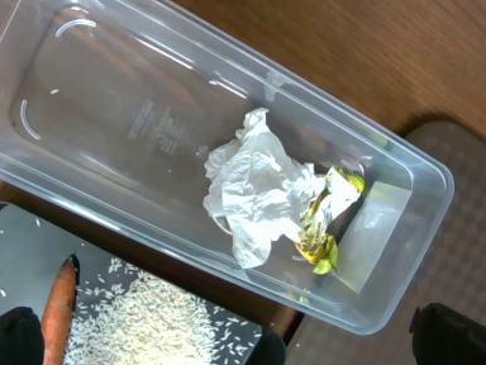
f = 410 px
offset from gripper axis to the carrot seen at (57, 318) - left 13.1 centimeters, down 16.7 centimeters
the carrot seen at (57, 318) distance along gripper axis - 17.2 centimeters
